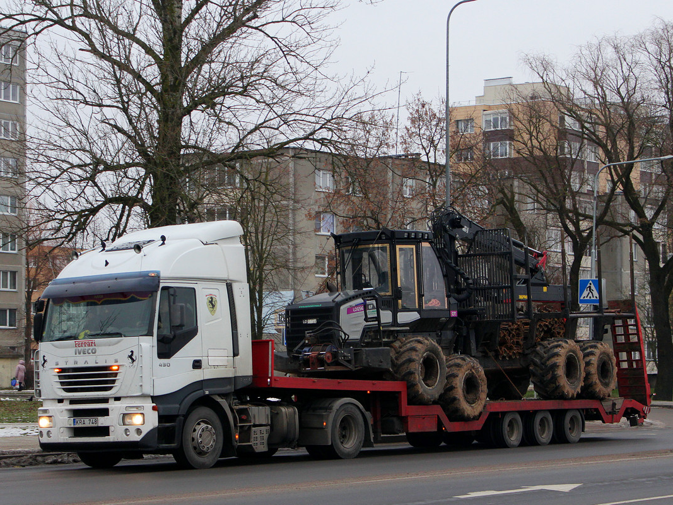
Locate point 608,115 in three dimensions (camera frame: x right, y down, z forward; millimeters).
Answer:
(11345, -5699, 39308)

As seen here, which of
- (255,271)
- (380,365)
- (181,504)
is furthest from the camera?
(255,271)

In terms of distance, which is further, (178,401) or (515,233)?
(515,233)

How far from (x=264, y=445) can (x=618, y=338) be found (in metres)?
10.3

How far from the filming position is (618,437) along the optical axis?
69.4 feet

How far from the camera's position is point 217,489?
1088cm

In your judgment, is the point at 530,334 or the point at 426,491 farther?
the point at 530,334

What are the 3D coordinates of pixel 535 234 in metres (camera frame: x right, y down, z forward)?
(10.67, -0.96, 50.40)

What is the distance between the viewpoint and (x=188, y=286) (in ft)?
45.5

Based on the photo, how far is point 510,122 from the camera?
1769 inches

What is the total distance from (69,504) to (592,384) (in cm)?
1328

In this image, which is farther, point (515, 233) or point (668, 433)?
point (515, 233)

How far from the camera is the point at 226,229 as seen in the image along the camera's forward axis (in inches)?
590

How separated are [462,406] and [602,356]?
499 centimetres

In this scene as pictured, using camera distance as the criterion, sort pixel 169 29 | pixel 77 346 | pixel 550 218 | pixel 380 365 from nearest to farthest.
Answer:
pixel 77 346, pixel 380 365, pixel 169 29, pixel 550 218

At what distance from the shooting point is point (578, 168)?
195ft

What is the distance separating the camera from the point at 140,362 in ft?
42.4

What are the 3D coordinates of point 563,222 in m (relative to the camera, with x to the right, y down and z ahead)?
(9.81, -1.29, 40.67)

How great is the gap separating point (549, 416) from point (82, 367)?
1004 centimetres

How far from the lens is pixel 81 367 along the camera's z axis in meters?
13.2

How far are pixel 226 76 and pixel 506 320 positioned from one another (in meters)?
9.03

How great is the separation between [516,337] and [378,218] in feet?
49.6

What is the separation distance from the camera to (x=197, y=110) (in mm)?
22903
